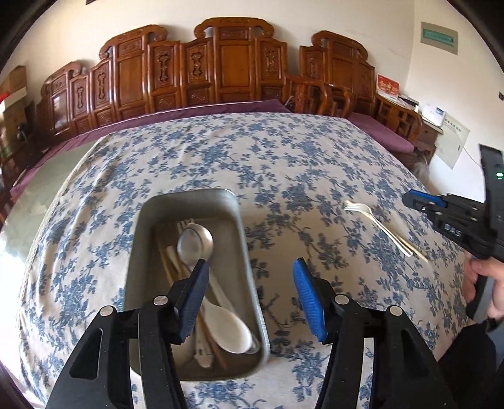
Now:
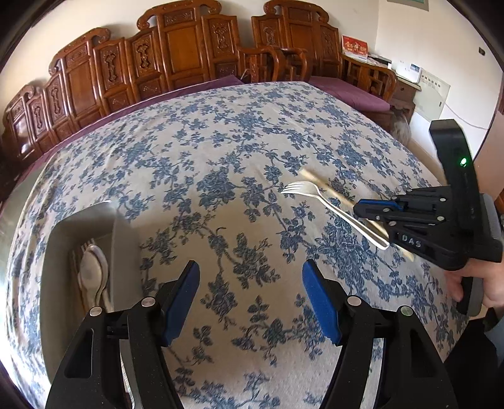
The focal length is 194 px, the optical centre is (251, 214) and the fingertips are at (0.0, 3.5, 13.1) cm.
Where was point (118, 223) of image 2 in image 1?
[239, 211]
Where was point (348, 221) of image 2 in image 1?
[388, 234]
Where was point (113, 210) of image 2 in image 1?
[229, 198]
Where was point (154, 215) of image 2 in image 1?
[248, 210]
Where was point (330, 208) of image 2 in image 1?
[376, 223]
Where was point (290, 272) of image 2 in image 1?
[354, 263]
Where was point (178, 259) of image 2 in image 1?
[276, 246]
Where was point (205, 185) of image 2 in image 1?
[288, 194]
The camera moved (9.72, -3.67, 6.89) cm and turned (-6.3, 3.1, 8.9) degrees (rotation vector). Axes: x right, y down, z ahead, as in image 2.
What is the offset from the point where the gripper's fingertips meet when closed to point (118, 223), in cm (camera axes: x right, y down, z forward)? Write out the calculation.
In image 1: (239, 211)
Lens distortion: too large to triangulate
Depth by eye ≈ 15.4 cm
Right of the camera ≈ -12.7 cm
Down from the camera ≈ 0.9 cm
From the fingertips = (right, down, depth) - fingertips = (-12.7, 0.9, 15.4) - (0.0, 3.5, 13.1) = (-12.7, -2.6, 2.3) cm
Is that point where the fingertips would close? no
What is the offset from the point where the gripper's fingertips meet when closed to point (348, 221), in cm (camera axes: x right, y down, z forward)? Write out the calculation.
In image 1: (388, 234)
Lens distortion: significant, but it mostly cancels in the depth
Without the rotation = (388, 234) rotated by (6.3, -3.1, -8.9) degrees = (373, 192)
Parallax in y = 192 - 221 = -29 px
Pixels from centre = 192 - 214 = -22 px
Depth = (focal length · move down - pixels from centre · move ahead) / parallax = (194 · (-3.67) - (-22) · 6.89) / (-29) = (-711.98 - (-151.58)) / (-29) = -560.4 / (-29) = 19.3 cm
Right of the camera ≈ 10.6 cm
Down from the camera ≈ 0.7 cm
From the fingertips = (right, down, depth) - fingertips = (10.6, 0.7, 19.3) - (0.0, 3.5, 13.1) = (10.6, -2.8, 6.2) cm
Is that point where the fingertips would close? no
